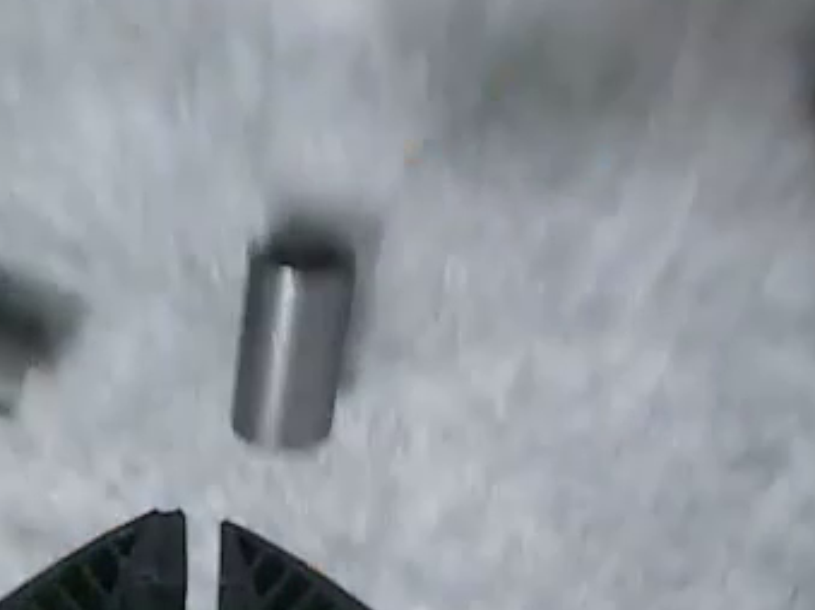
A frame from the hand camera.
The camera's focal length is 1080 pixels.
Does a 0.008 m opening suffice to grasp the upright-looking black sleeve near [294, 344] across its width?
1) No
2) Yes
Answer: 1
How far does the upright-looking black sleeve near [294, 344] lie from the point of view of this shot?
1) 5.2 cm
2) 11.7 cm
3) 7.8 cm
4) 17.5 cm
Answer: 4
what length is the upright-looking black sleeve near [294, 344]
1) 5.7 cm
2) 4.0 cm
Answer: 2
